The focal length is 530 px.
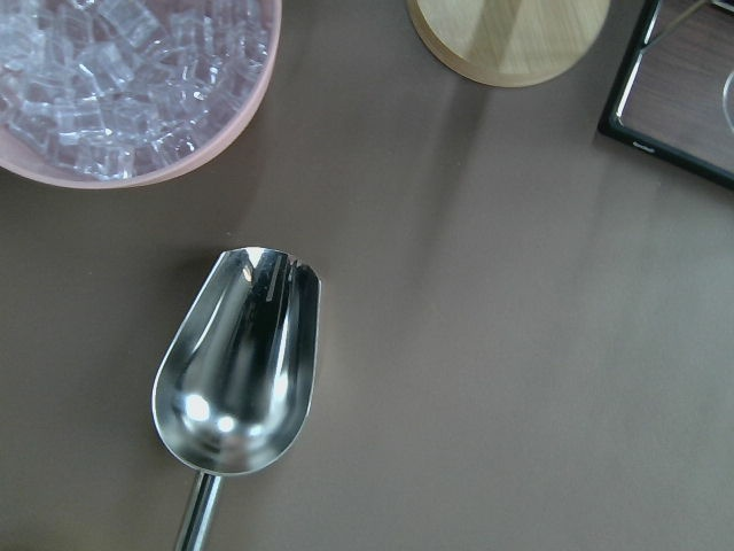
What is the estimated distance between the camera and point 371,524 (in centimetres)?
37.6

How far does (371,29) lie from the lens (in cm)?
38.5

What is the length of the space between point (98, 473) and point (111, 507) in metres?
0.026

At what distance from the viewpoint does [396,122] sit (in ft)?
1.262

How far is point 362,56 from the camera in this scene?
1.262 ft

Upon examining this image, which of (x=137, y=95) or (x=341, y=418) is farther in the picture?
(x=341, y=418)

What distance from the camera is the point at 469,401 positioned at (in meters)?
0.383

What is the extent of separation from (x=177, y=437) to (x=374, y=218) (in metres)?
0.195

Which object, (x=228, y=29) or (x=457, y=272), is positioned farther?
(x=457, y=272)

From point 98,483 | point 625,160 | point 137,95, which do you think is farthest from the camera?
point 625,160

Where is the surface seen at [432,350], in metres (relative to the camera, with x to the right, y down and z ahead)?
(0.047, 0.055, 0.382)

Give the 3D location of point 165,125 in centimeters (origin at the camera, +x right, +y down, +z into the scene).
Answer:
(-12.1, -8.9, 31.7)

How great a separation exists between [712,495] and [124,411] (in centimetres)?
43.1

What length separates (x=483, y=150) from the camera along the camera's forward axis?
1.273ft

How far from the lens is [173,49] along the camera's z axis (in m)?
0.330

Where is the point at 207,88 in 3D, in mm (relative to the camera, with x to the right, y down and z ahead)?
(-99, -113, 325)

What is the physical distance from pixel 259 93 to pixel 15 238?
21.3 cm

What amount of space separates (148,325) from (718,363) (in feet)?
1.366

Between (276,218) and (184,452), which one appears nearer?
(184,452)

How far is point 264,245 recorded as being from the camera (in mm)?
377

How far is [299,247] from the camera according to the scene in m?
0.379

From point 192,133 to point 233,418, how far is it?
0.180 m

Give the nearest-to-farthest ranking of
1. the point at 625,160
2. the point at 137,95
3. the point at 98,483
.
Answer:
the point at 137,95
the point at 98,483
the point at 625,160
